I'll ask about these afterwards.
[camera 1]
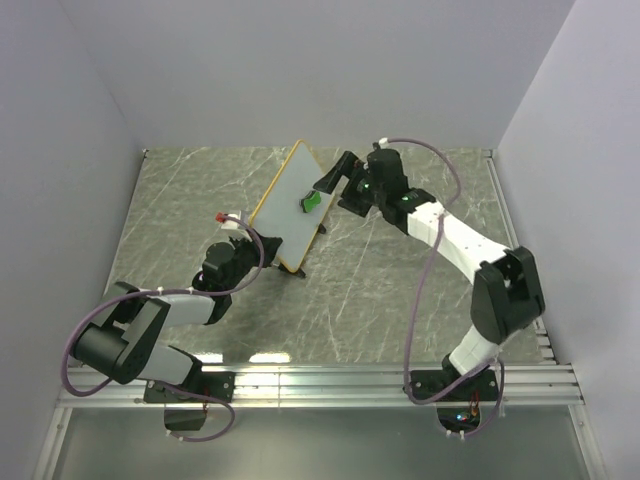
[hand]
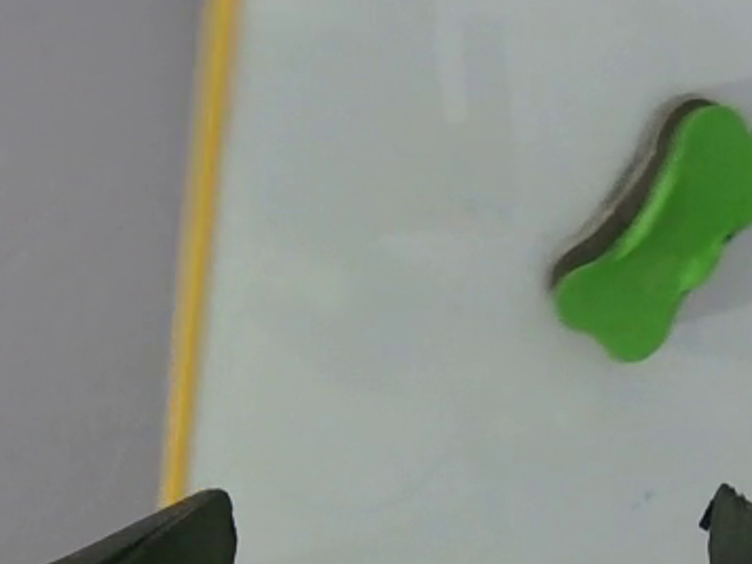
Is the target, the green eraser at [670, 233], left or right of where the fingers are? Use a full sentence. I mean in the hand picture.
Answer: To line up with the green eraser at [670, 233], the gripper must shift right.
